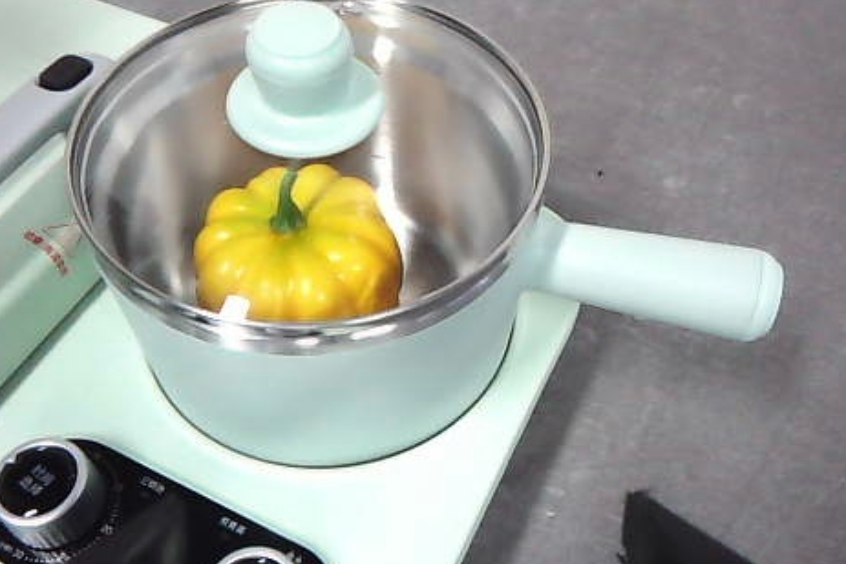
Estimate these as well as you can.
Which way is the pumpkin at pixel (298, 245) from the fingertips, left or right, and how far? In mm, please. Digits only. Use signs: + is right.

-37

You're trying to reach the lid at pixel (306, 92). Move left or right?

left

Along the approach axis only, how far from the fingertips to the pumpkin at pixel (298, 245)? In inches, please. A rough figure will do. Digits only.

7

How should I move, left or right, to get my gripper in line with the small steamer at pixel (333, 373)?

left

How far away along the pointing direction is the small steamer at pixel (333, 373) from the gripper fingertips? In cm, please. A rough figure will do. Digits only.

12

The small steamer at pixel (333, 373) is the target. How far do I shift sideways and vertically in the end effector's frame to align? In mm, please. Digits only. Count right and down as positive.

[-21, 31]

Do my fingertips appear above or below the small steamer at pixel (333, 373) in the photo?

Below.

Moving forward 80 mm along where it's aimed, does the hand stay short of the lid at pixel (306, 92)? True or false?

True.

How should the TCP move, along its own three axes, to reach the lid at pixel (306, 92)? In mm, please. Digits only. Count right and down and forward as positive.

[-29, -48, 151]

